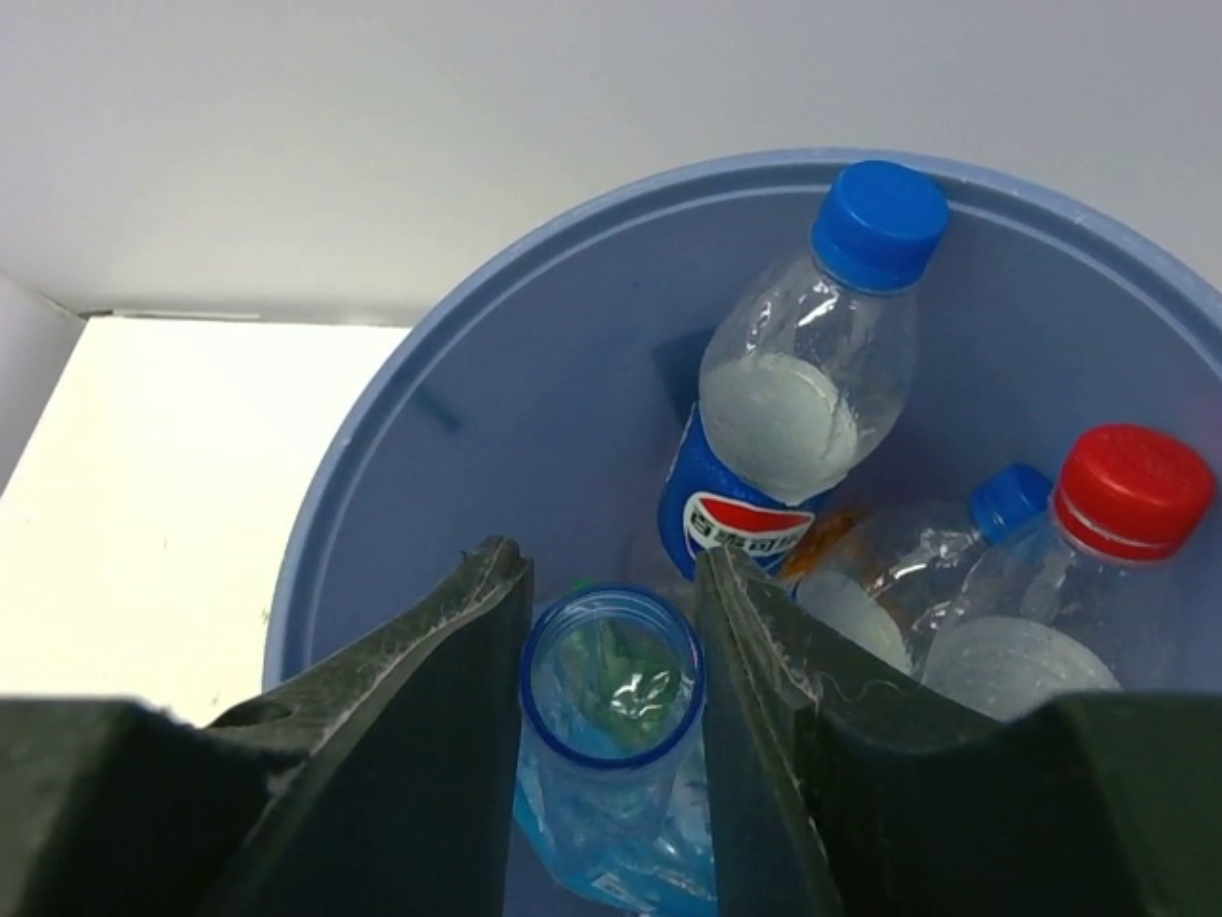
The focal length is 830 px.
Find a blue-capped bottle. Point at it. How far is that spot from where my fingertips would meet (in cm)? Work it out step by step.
Where the fingertips would meet: pixel (612, 559), depth ~ 14.9 cm
Blue-capped bottle: pixel (812, 344), depth ~ 22.2 cm
Forward = object depth - fingertip depth = 22.2 - 14.9 = 7.3 cm
Right of the fingertips ~ 5.2 cm
Down from the fingertips ~ -4.8 cm
Distance = sqrt(forward**2 + right**2 + down**2) = sqrt(7.3**2 + 5.2**2 + (-4.8)**2) = 10.2 cm
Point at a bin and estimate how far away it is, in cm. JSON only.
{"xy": [514, 421], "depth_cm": 27.7}
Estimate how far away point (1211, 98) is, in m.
0.306
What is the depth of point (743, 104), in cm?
36.0
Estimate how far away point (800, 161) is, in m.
0.235
